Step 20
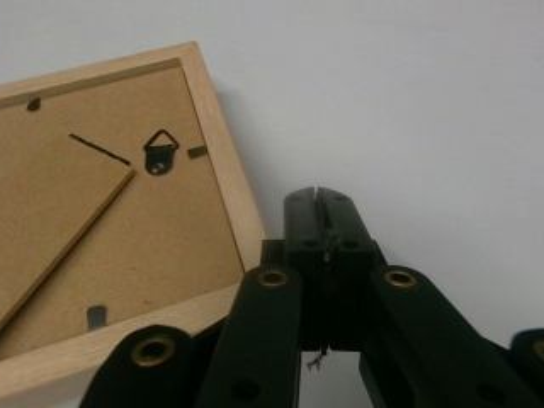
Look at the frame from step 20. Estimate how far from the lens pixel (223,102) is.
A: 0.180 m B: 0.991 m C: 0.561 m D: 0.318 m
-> A: 0.180 m
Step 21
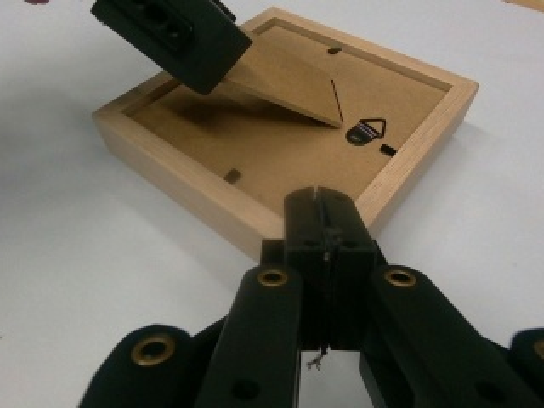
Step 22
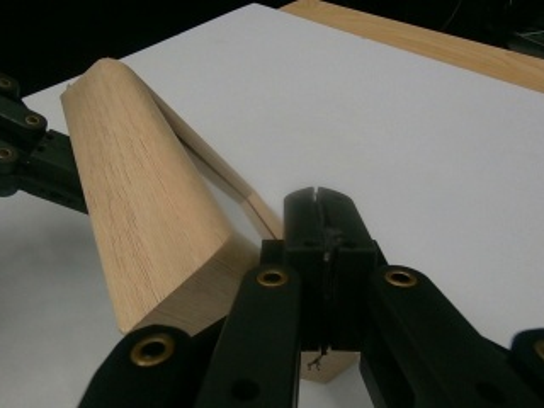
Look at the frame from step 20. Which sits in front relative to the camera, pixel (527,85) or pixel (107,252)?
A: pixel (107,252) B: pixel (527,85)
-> A: pixel (107,252)
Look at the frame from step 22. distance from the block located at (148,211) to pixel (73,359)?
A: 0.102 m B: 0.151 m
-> B: 0.151 m
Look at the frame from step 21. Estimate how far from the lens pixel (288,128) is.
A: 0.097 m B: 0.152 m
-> B: 0.152 m
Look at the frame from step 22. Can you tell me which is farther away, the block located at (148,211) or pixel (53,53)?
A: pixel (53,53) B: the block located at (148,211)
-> A: pixel (53,53)
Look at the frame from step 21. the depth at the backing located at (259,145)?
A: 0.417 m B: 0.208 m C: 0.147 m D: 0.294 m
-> C: 0.147 m
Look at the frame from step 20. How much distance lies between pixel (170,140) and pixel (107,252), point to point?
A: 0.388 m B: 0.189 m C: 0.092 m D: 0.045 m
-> D: 0.045 m
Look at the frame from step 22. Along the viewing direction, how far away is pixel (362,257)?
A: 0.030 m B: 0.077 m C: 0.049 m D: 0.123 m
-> B: 0.077 m
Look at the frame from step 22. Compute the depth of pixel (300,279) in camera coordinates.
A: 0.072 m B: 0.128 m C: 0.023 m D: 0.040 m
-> A: 0.072 m
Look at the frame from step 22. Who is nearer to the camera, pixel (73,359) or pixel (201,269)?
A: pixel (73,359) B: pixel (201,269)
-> B: pixel (201,269)
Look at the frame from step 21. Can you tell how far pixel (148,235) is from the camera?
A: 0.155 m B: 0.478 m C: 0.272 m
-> A: 0.155 m
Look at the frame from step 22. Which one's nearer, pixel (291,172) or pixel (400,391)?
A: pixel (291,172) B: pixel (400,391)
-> B: pixel (400,391)
